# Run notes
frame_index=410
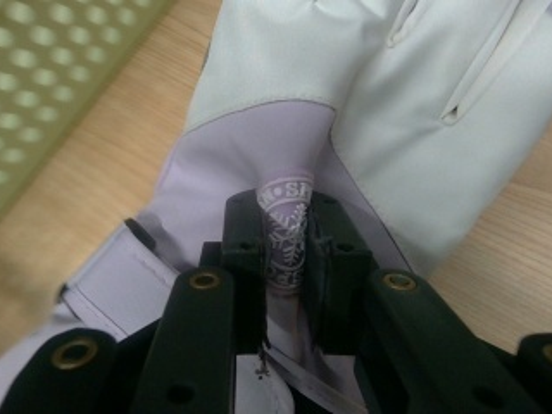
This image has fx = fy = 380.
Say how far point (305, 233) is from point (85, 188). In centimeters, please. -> roughly 16.9 cm
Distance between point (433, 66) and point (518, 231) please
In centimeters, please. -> roughly 10.9 cm
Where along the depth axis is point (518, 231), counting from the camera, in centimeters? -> roughly 17.2 cm
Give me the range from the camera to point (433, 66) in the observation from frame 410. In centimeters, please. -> roughly 9.9 cm
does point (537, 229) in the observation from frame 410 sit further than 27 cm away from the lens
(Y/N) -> N
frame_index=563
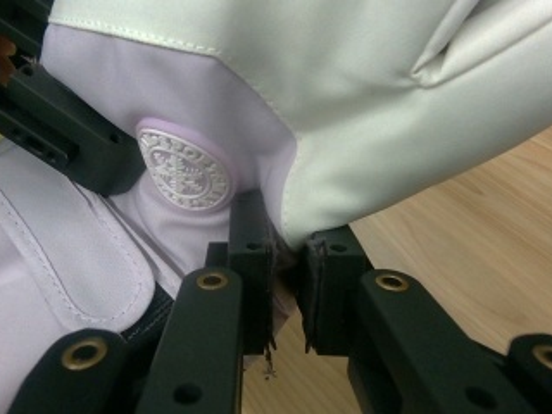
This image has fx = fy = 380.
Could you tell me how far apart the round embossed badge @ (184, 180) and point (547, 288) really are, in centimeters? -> roughly 26.3 cm
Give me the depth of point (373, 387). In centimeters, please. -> roughly 7.0 cm
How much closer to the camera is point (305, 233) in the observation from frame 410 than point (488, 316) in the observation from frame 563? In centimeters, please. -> 15.7 cm
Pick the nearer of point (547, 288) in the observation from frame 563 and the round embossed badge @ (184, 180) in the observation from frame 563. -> the round embossed badge @ (184, 180) in the observation from frame 563
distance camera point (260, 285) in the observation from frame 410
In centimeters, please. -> roughly 7.6 cm
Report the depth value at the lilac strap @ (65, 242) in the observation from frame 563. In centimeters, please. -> roughly 9.2 cm
